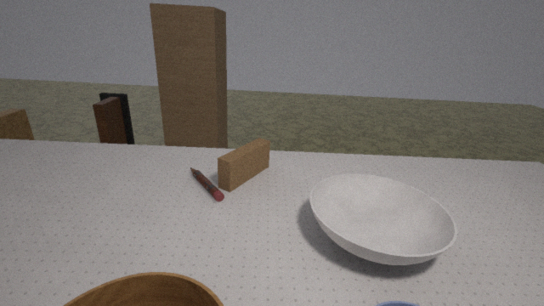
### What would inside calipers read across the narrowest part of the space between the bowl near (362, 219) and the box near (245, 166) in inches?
5.8 inches

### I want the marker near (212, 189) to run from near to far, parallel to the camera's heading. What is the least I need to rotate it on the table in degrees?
38 deg

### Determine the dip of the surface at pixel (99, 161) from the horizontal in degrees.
0 deg

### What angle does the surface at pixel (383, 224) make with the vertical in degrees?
88 deg

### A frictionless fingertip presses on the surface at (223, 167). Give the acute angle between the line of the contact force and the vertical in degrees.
90 deg

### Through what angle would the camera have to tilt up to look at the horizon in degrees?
24 deg

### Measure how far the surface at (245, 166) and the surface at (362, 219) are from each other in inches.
9.0 inches

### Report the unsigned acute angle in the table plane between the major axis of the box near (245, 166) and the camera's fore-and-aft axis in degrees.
31 deg

